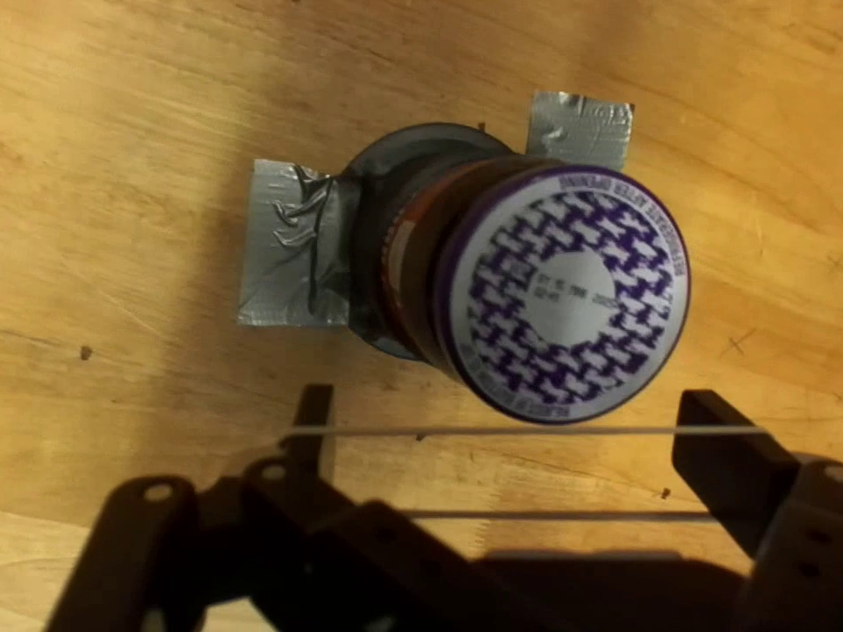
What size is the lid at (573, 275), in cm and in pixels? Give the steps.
Actual size: about 6.4 cm
Edge pixels: (486, 400), (638, 184)
Size in the image = sqrt((638 - 486)^2 + (400 - 184)^2) = 264 px
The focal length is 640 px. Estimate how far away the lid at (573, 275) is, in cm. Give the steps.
Distance from the camera = focal length * actual size / size in the image = 640 * 6.4 / 264 = 15.5 cm
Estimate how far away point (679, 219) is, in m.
0.308
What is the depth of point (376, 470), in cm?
31.0
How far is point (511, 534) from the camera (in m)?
0.332
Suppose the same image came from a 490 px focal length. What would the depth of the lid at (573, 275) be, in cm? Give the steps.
Distance from the camera = focal length * actual size / size in the image = 490 * 6.4 / 264 = 11.9 cm
